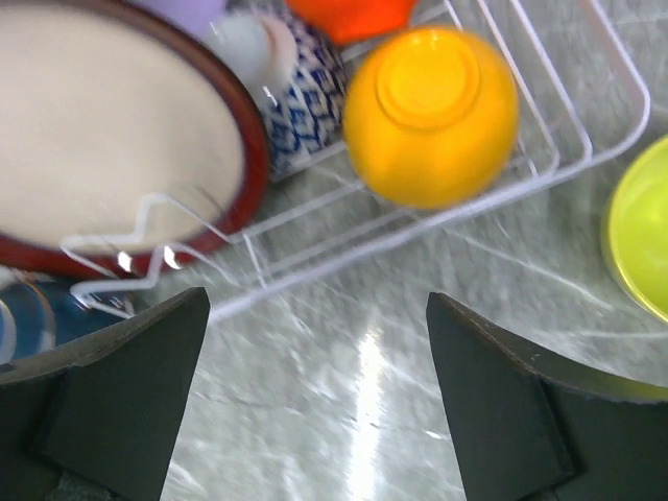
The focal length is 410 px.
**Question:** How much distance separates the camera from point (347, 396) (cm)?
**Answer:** Somewhere near 29.4 centimetres.

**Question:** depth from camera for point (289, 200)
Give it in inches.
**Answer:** About 12.3 inches from the camera.

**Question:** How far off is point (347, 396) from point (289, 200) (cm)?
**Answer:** Roughly 15.1 centimetres in a straight line.

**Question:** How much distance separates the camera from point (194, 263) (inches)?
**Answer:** It's about 12.9 inches away.

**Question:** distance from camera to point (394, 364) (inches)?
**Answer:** It's 11.3 inches away.

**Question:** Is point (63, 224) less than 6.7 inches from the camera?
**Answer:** no

